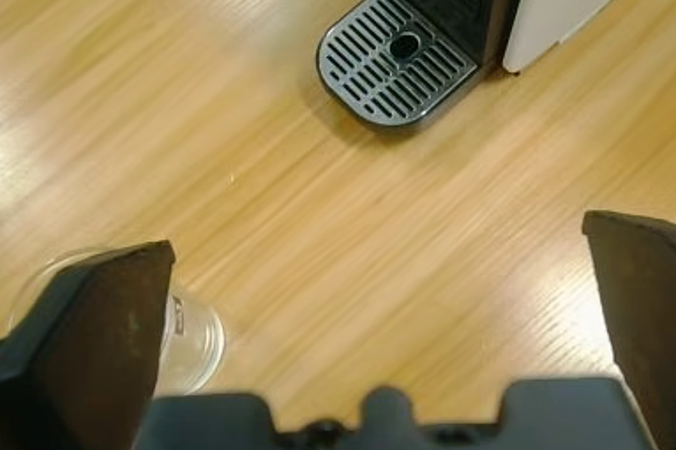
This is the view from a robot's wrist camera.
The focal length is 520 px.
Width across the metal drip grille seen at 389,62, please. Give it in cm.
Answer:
8.0 cm.
